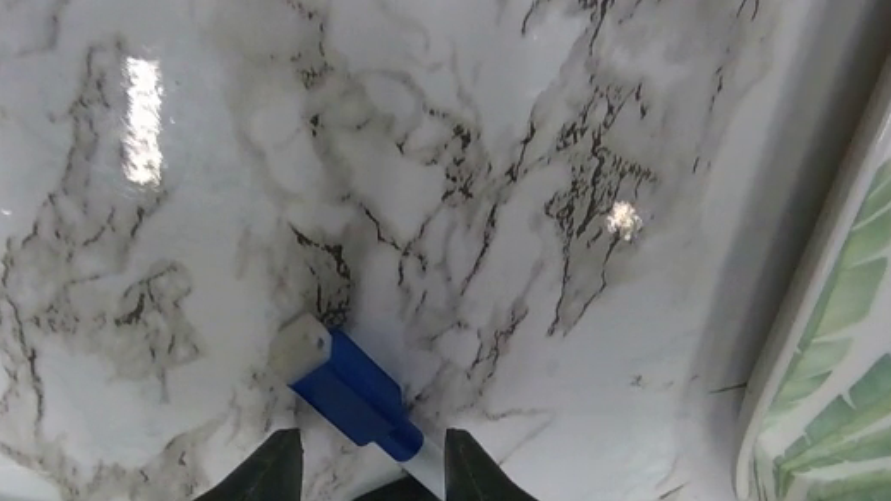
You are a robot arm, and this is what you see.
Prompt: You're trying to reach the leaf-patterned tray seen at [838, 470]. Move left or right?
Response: For alignment with the leaf-patterned tray seen at [838, 470], the direction of travel is right.

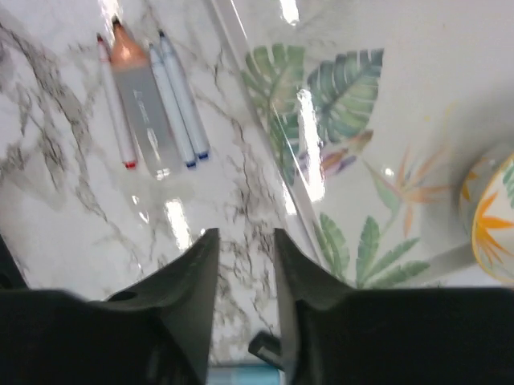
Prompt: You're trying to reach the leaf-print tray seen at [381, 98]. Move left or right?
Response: For alignment with the leaf-print tray seen at [381, 98], the direction of travel is right.

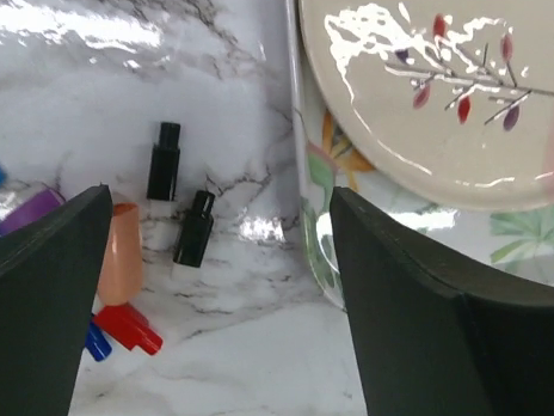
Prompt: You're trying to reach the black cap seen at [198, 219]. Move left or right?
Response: For alignment with the black cap seen at [198, 219], the direction of travel is left.

